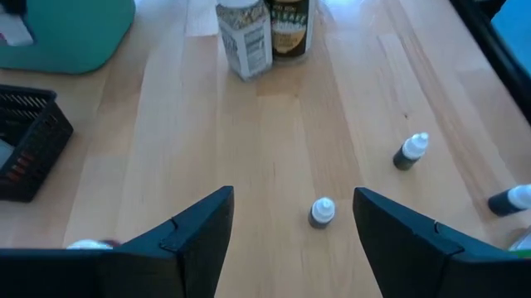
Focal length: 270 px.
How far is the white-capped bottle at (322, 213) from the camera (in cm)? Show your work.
True size ≈ 2.1 cm
Edge pixels: (309, 213), (335, 213)
Size in pixels = 335 − 309 = 26 px
Distance = focal length × true size / size in pixels = 270 × 2.1 / 26 = 21.8 cm
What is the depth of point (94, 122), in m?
0.305
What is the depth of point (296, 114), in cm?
29.7
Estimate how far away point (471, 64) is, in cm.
32.0
